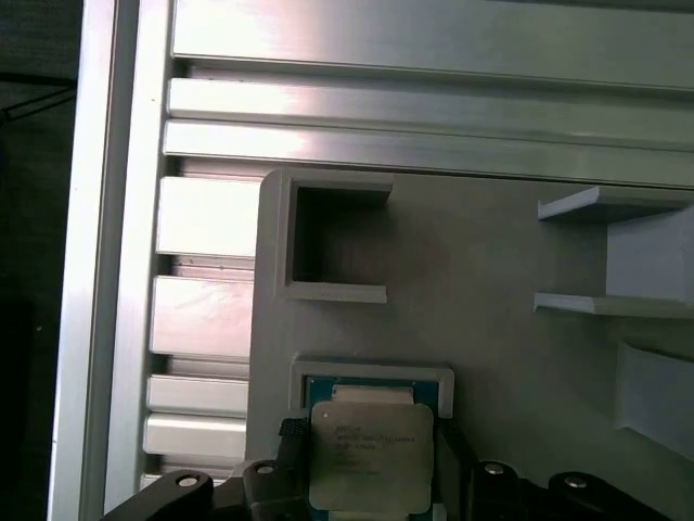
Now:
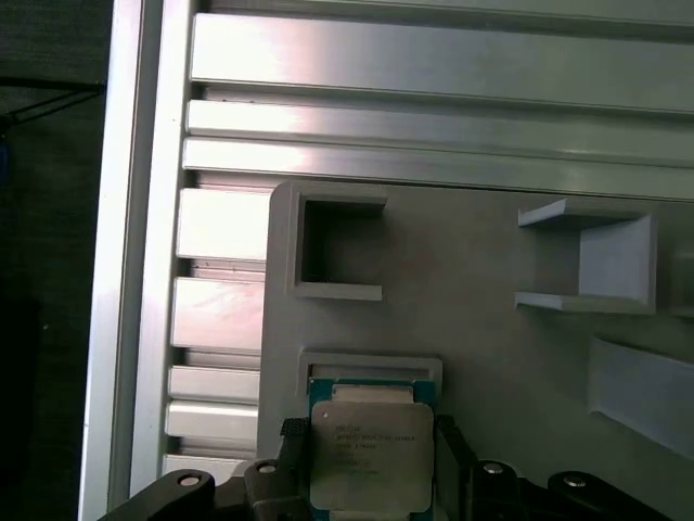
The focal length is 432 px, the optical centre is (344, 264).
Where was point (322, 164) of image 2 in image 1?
[318, 149]
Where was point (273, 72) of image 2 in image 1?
[265, 47]
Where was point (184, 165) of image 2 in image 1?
[165, 151]
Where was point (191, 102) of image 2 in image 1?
[173, 80]
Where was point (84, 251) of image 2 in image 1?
hidden
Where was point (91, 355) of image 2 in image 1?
[60, 363]
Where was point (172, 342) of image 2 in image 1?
[152, 348]
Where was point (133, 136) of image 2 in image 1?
[108, 118]
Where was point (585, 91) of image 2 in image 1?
[611, 69]
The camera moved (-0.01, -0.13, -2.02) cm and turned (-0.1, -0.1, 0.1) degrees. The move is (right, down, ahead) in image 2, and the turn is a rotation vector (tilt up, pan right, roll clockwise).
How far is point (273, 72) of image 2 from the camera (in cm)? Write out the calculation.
Same point in image 1: (265, 47)
Lens distortion: small
With the camera's turn undone = (265, 47) rotated by (0.1, 0.1, -0.1) degrees = (265, 46)
Parallax in y = 46 - 72 = -26 px
Pixels from centre = 46 - 264 = -218 px
Depth = (focal length × move down - pixels from centre × move ahead) / parallax = (432 × (-0.13) - (-218) × (-2.02)) / (-26) = (-56.16 - 440.36) / (-26) = -496.52 / (-26) = 19.1 cm
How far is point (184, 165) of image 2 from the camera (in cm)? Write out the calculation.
Same point in image 1: (165, 151)
Lens distortion: small
With the camera's turn undone = (165, 151) rotated by (0.1, 0.1, -0.1) degrees = (166, 151)
Parallax in x = 166 - 184 = -18 px
Pixels from centre = 166 - 344 = -178 px
Depth = (focal length × move right - pixels from centre × move ahead) / parallax = (432 × (-0.01) - (-178) × (-2.02)) / (-18) = (-4.32 - 359.56) / (-18) = -363.88 / (-18) = 20.2 cm
